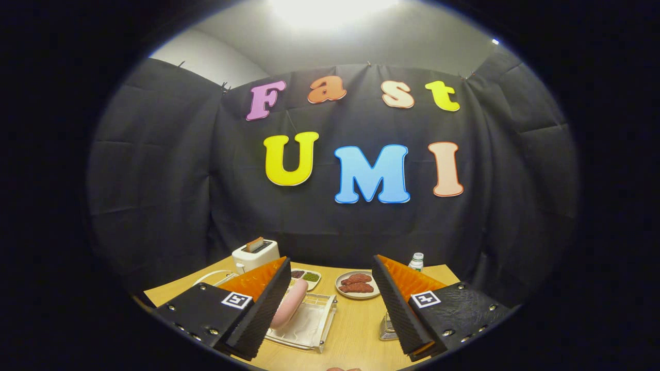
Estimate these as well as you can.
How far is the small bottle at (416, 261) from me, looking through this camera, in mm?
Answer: 465
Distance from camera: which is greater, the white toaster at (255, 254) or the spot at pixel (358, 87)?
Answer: spot at pixel (358, 87)
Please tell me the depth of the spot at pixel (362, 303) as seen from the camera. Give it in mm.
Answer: 436
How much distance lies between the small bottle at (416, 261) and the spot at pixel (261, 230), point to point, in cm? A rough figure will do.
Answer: 76
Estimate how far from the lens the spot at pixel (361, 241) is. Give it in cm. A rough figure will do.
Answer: 76
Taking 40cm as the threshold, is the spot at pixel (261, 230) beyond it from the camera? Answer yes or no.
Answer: yes
